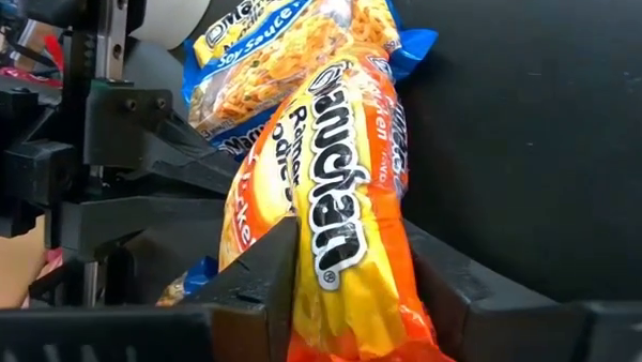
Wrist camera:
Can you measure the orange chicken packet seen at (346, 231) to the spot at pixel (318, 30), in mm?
111

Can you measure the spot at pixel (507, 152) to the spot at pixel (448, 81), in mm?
41

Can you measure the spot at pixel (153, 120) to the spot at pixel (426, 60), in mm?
128

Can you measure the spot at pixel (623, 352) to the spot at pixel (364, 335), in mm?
47

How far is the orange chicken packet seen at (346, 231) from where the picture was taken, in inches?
3.3

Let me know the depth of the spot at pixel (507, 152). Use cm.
12.5

